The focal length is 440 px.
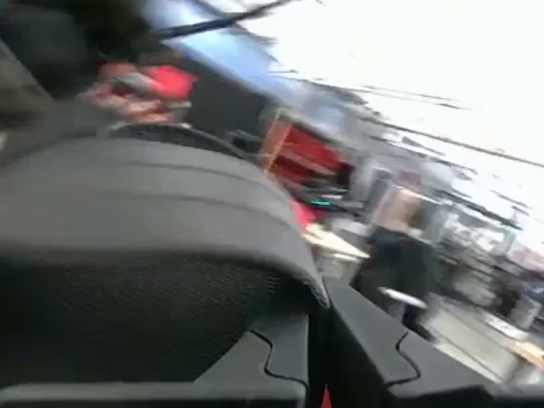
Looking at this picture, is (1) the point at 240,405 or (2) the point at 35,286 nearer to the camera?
(1) the point at 240,405

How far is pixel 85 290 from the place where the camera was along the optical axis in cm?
11.2

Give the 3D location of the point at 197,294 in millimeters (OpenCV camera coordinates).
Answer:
(-20, 24, 114)

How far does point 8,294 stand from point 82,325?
0.064 ft

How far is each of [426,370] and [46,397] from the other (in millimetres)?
48

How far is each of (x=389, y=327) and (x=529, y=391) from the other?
0.133 ft

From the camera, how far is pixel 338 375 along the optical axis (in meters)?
0.081

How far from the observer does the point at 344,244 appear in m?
3.118

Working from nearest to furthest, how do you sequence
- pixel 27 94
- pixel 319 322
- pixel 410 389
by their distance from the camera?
1. pixel 410 389
2. pixel 319 322
3. pixel 27 94

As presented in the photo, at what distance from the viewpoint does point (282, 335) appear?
0.234 ft

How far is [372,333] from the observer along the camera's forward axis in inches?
2.87

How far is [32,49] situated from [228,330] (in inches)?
7.21

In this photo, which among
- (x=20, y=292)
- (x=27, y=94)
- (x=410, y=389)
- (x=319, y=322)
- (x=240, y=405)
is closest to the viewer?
(x=240, y=405)

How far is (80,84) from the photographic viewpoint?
23.0 cm

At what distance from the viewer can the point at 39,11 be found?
0.213m

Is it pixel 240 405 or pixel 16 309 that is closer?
pixel 240 405

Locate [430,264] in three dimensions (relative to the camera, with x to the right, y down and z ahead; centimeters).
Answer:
(95.6, 36.7, 261.6)

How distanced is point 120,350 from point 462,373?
0.085 m

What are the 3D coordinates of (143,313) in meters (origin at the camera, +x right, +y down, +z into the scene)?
(-0.034, 0.029, 0.114)

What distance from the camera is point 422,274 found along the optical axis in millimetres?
2613

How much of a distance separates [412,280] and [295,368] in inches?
108.12

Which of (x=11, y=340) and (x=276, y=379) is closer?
(x=276, y=379)

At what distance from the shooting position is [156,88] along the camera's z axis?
6.659ft
